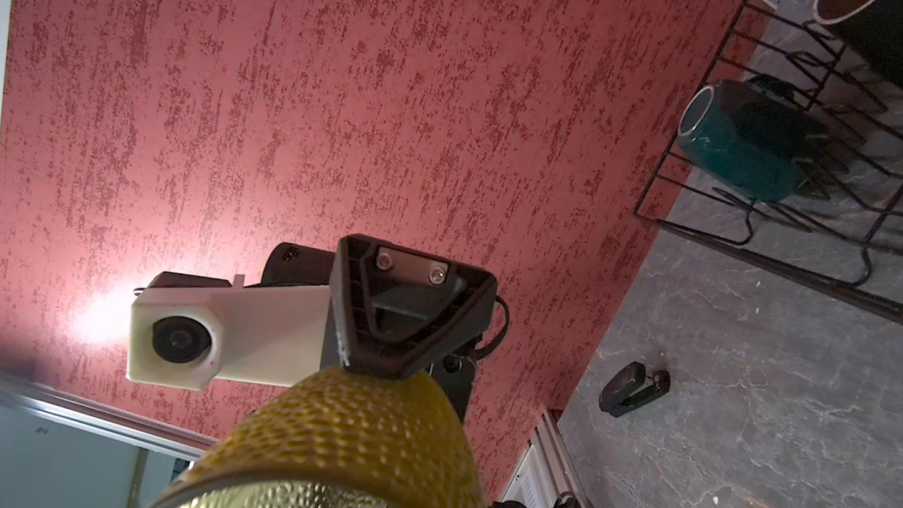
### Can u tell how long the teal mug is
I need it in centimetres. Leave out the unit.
12.6

